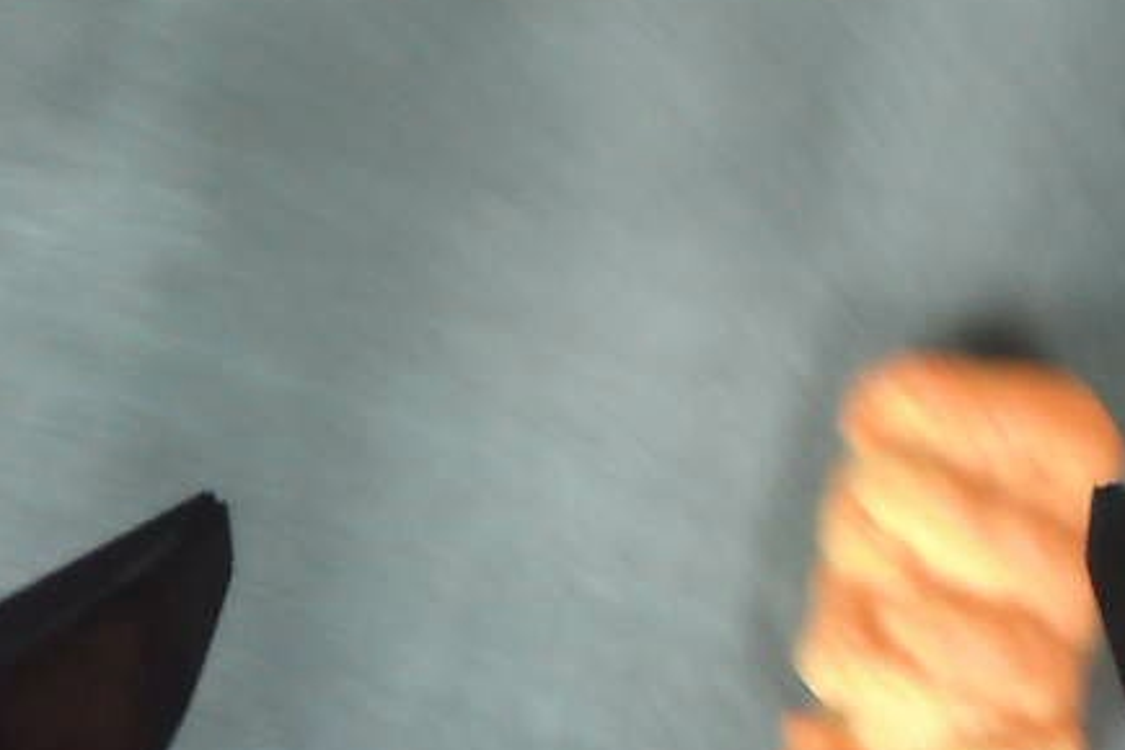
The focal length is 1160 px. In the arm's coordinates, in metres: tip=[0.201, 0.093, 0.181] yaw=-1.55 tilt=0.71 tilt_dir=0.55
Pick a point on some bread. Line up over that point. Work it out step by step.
Bread: at (960, 601)
Going straight down, the gripper lands at: (907, 527)
Offset right in the image ≈ 0.010 m
Offset up in the image ≈ -0.014 m
Image right, in the arm's axes = (cos(yaw), sin(yaw)) = (cos(-1.55), sin(-1.55)) = (0.021, -1.000)
Image up, in the arm's axes = (-sin(yaw), cos(yaw)) = (1.000, 0.021)
Move = offset right × image right + offset up × image up = 0.010 × (0.021, -1.000) + (-0.014) × (1.000, 0.021) = (-0.014, -0.010) m
New position = tip + move = (0.201, 0.093) + (-0.014, -0.010) = (0.187, 0.083) m
Length of the move = √((-0.014)² + (-0.010)²) = 0.017 m
Lined up already (within 0.02 m)? 0.017 < 0.02, so yes
